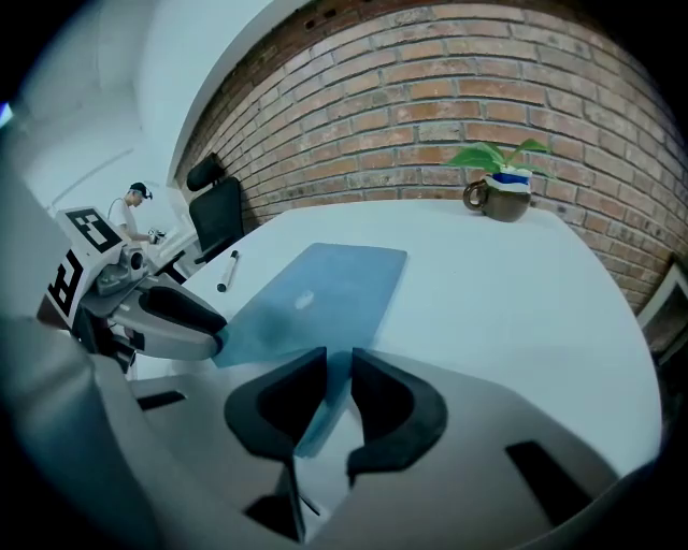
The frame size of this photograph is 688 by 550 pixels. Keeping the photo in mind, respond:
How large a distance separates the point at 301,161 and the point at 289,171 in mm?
82

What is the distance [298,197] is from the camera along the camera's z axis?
2.223 feet

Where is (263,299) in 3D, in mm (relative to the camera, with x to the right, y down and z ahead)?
(-96, 36, 189)

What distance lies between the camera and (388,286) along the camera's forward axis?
16.7 cm

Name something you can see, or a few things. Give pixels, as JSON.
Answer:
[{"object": "red brick wall", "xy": [431, 96]}]

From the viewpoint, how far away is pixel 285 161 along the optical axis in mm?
589

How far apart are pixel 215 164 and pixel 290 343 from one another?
3.884 ft

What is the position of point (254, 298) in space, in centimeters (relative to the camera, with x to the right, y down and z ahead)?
(-11.6, 3.7, 19.9)

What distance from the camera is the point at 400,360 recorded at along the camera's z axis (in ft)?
0.355

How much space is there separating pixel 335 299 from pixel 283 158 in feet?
2.264

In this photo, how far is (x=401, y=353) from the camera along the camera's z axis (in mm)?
110

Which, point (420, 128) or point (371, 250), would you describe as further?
point (420, 128)

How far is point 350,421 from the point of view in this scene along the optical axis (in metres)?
0.082

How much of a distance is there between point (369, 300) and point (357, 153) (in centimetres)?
49.6

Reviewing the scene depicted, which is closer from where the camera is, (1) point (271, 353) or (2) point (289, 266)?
(1) point (271, 353)

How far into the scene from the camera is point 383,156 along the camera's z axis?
0.421 metres

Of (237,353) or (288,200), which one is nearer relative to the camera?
(237,353)

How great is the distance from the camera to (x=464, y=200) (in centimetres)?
22.4
